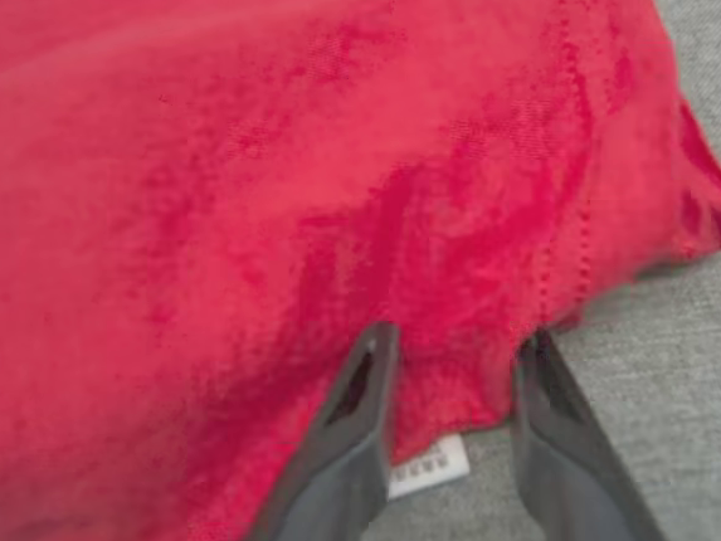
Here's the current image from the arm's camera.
Work out how far point (429, 281) is from the camera's viewpoint. Measure in metres.
Answer: 0.099
Camera-to-point (642, 215) range, in metres?
Answer: 0.094
I'd like the distance from the camera to point (428, 188). Measure in metres.
Answer: 0.103
What is the distance between the camera and point (84, 373), in metres?
Answer: 0.093
Estimate the real-world distance between point (437, 126) and point (642, 215). Measure in metres.
Answer: 0.037
How far back from the lens is point (437, 126), in metres?
Answer: 0.107
